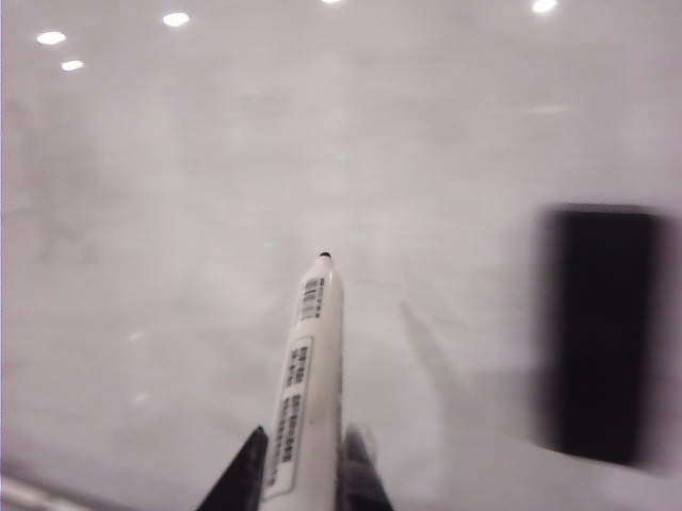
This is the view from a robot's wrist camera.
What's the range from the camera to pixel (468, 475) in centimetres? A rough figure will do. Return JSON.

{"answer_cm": 30}

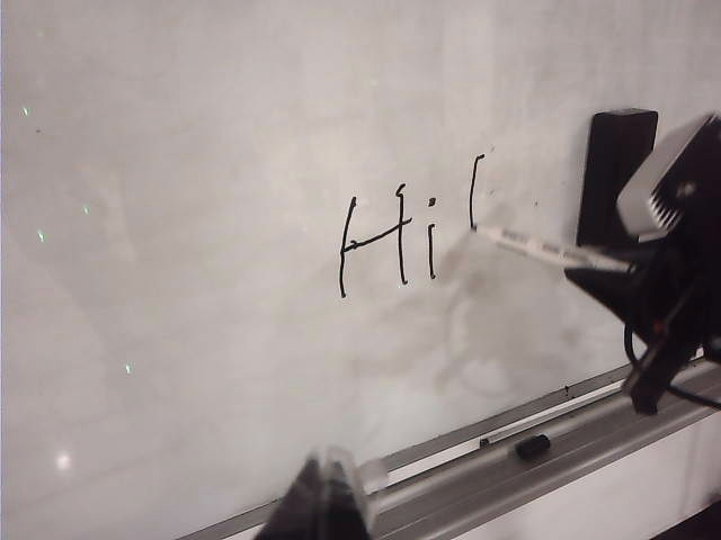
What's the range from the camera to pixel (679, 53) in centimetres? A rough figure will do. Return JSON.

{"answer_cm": 44}

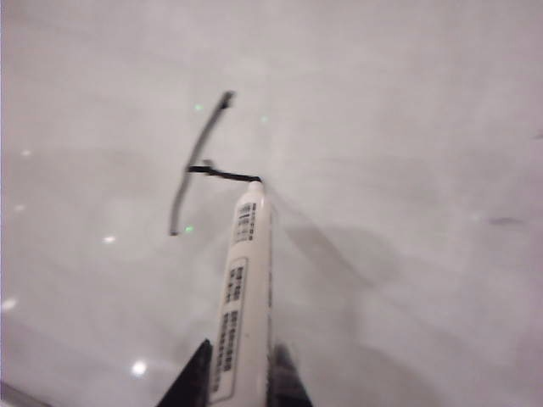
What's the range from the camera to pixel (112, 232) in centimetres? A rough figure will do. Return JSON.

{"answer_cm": 21}

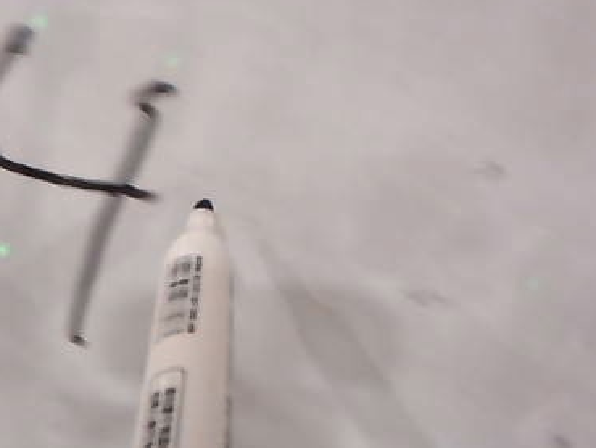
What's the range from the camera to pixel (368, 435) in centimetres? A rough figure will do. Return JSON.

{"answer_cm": 20}

